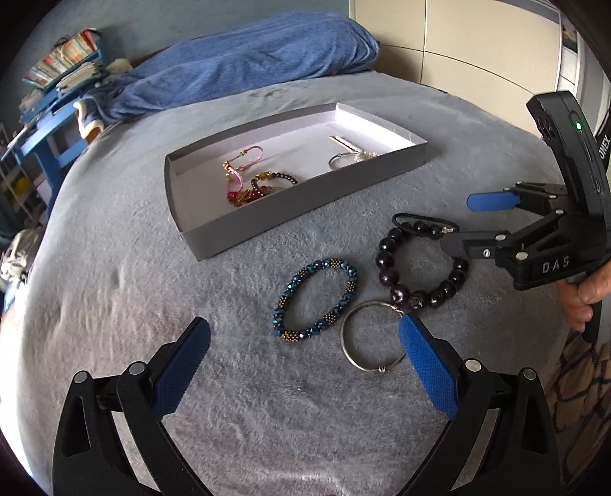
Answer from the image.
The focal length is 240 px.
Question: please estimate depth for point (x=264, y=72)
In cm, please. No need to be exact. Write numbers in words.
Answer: Seventy-four centimetres.

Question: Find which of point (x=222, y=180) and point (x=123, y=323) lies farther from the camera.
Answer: Point (x=222, y=180).

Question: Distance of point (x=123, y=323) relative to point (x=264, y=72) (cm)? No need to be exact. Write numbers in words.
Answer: Ninety-eight centimetres.

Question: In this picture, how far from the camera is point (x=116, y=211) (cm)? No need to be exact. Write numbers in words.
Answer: Twenty-five centimetres.

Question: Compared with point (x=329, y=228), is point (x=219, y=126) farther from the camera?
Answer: Yes.

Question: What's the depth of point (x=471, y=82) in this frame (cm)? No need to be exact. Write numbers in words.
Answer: Eighty-one centimetres.

